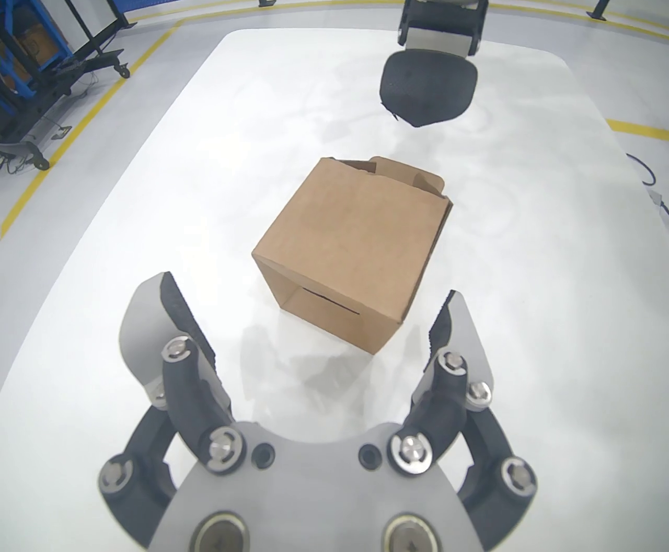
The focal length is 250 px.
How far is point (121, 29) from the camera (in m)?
2.24
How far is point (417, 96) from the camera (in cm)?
15.7
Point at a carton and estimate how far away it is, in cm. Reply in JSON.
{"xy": [342, 259], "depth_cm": 12.5}
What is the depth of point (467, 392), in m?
0.08
